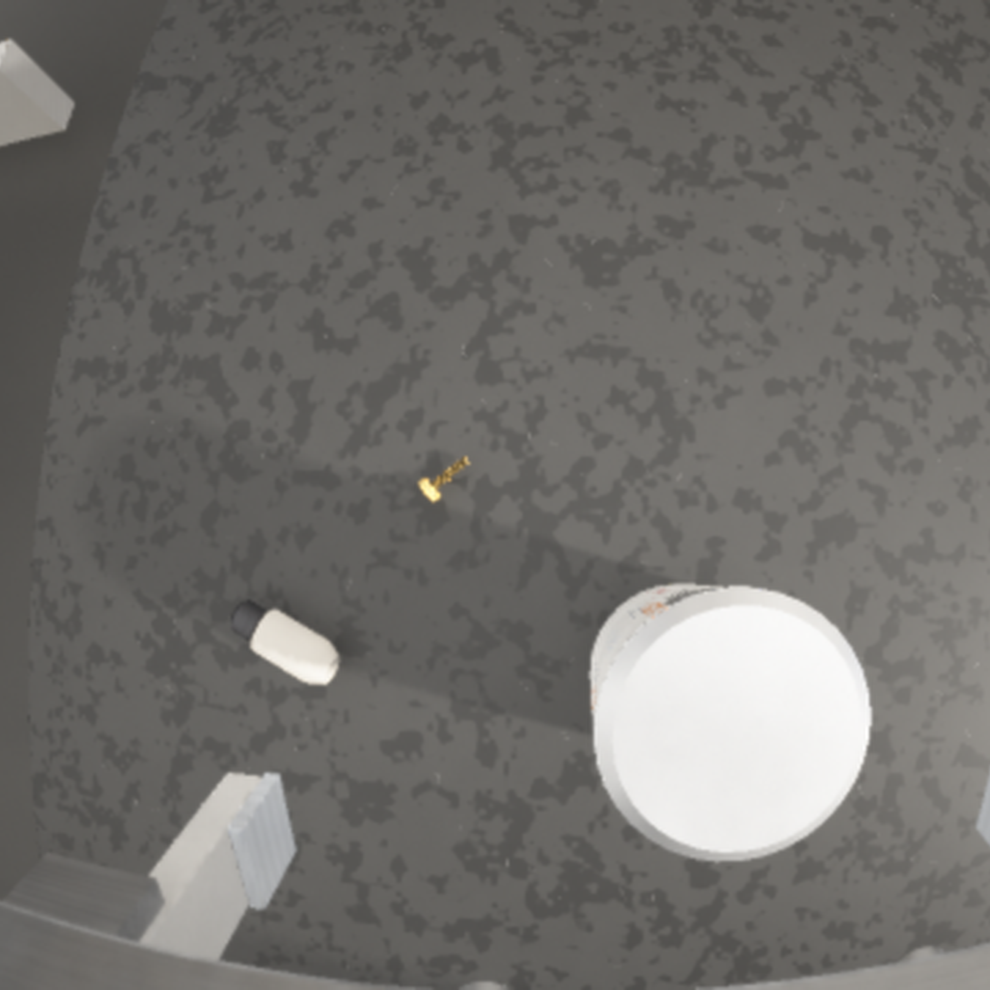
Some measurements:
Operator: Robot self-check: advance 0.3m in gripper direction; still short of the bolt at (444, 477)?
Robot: nope
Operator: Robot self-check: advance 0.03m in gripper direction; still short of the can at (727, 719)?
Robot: yep
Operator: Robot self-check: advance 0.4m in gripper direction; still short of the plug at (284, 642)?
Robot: nope
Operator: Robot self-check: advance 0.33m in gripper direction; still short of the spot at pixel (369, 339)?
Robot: nope
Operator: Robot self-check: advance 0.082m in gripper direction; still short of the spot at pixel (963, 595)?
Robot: yep
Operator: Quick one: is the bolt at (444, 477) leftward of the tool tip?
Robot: yep
